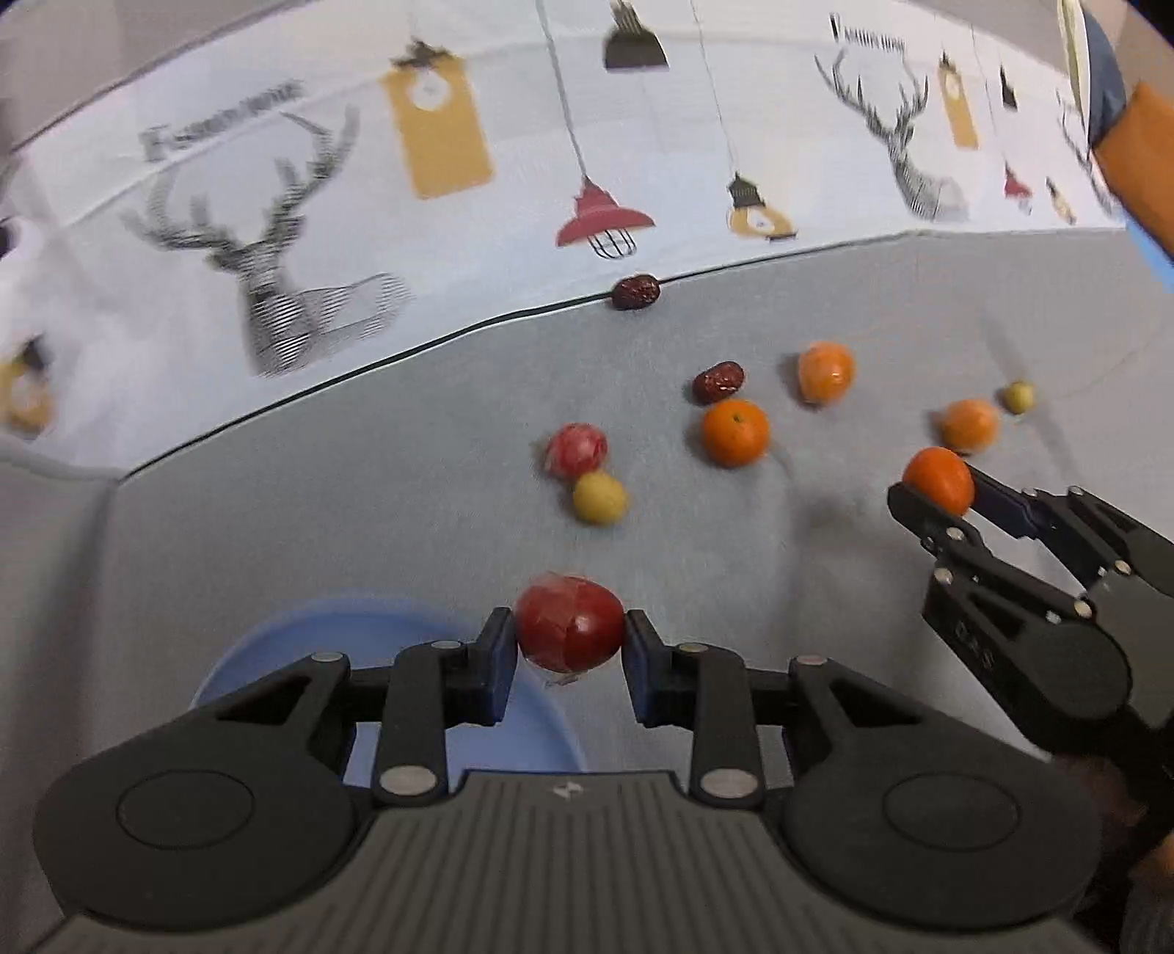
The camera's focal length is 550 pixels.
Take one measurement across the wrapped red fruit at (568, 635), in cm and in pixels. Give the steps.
Actual size ≈ 2.7 cm
Edges: (567, 674), (570, 575)
Size in pixels = √((570 - 567)² + (674 - 575)²) = 99 px
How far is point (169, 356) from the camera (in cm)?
31.6
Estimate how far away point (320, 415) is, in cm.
30.9
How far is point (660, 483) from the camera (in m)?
0.29
